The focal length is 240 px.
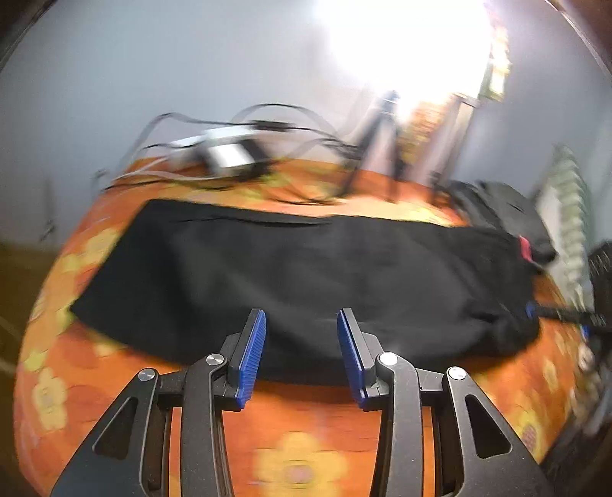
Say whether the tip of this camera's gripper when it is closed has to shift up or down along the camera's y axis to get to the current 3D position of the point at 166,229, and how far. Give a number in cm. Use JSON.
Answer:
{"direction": "up", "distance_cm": 6.4}

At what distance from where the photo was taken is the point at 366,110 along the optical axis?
1.282ft

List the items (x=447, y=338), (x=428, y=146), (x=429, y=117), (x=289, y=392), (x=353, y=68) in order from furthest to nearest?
(x=428, y=146) → (x=429, y=117) → (x=353, y=68) → (x=447, y=338) → (x=289, y=392)

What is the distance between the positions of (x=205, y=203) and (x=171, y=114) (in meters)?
0.243

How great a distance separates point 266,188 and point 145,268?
0.721ft

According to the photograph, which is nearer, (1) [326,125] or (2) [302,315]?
(2) [302,315]

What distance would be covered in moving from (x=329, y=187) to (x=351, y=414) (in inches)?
13.48

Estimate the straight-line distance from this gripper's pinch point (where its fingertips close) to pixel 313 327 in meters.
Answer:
0.073

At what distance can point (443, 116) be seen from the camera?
38.6 cm

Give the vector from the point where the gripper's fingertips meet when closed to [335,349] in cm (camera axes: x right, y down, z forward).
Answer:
(2.8, 4.2, 4.8)

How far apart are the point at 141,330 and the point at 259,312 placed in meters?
0.146

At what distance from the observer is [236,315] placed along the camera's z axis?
19.5 centimetres

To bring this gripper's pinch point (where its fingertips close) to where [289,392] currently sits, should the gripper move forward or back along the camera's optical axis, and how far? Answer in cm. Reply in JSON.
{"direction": "forward", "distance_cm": 3.4}

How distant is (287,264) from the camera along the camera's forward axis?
254mm

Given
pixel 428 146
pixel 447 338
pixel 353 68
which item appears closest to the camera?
pixel 447 338

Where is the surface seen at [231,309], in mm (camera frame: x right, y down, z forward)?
(-61, 49, 199)

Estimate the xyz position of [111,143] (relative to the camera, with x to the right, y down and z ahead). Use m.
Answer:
(-0.431, -0.251, 0.363)

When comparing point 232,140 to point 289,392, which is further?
point 232,140

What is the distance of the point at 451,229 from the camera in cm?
35.5

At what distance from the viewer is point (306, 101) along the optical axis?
1.225 feet

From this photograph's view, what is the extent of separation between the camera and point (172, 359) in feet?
0.534

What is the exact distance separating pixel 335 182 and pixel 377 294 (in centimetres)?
24.5

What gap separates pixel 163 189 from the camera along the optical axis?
1.066 feet

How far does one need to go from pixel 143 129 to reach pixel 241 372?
52.1cm

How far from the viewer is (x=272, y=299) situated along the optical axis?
0.219 meters

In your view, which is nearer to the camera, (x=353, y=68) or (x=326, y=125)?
(x=353, y=68)

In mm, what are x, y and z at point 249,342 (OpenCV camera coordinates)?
(-20, 35, 88)
